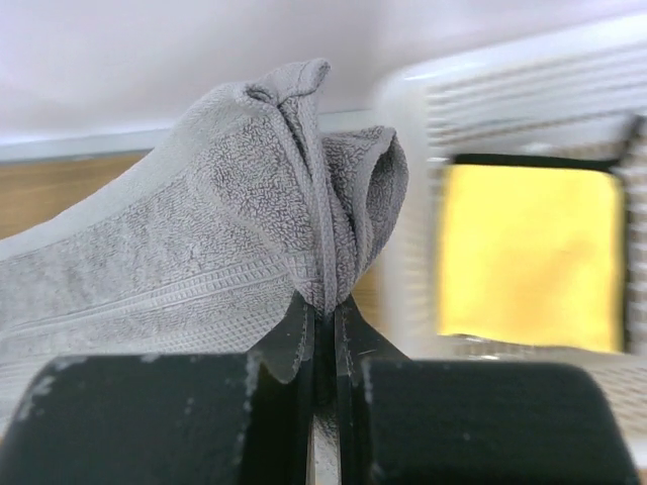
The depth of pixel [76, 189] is 468 millimetres.
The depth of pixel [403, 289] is 312 millimetres.
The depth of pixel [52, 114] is 456 millimetres.
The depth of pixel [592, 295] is 305 millimetres.
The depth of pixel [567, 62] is 295 millimetres.
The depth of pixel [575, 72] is 305 millimetres.
